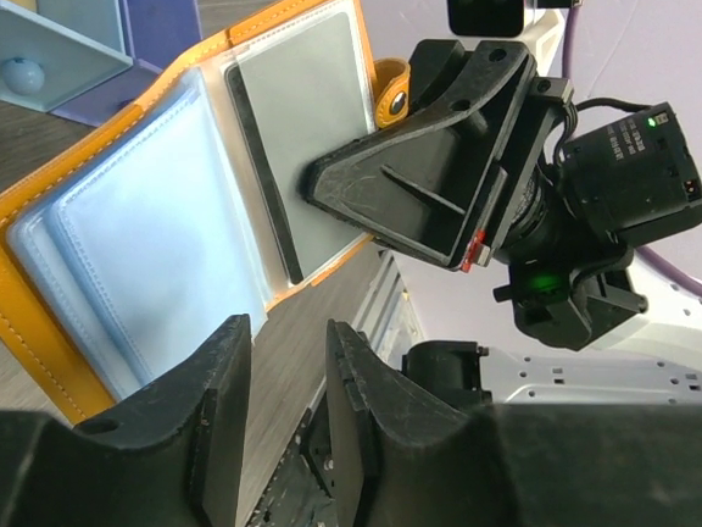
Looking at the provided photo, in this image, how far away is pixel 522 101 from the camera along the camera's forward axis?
9.35 inches

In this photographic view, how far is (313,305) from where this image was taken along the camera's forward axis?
56.3cm

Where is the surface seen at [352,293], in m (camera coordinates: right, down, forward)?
(0.000, 0.037, 0.666)

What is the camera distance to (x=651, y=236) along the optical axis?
0.984 ft

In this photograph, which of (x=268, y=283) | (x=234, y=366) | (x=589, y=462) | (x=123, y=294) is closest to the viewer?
(x=589, y=462)

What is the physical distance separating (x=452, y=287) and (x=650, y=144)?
551 mm

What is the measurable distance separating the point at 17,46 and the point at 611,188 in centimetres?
30.1

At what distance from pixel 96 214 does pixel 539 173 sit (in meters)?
0.226

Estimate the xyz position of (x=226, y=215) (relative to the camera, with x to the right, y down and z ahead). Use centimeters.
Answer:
(-4.0, -1.5, 16.6)

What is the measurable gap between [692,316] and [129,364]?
0.372 metres

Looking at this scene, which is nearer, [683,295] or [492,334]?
[683,295]

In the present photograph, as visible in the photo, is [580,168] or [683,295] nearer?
[580,168]

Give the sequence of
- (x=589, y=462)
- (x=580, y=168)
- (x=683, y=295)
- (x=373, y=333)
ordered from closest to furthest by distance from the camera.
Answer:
(x=589, y=462) < (x=580, y=168) < (x=683, y=295) < (x=373, y=333)

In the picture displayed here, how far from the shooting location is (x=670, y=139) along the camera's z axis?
0.899 feet

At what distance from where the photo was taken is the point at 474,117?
0.224m

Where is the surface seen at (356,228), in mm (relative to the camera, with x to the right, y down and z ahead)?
(1, -14, 217)

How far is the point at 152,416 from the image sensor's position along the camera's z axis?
0.074 metres

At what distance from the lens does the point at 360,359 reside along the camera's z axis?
0.348 ft

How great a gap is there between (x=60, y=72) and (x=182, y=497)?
0.906ft

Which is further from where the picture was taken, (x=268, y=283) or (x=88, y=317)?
(x=268, y=283)

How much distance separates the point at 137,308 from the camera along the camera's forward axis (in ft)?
0.447

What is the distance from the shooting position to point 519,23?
25.9cm

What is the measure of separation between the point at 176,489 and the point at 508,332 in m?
0.810
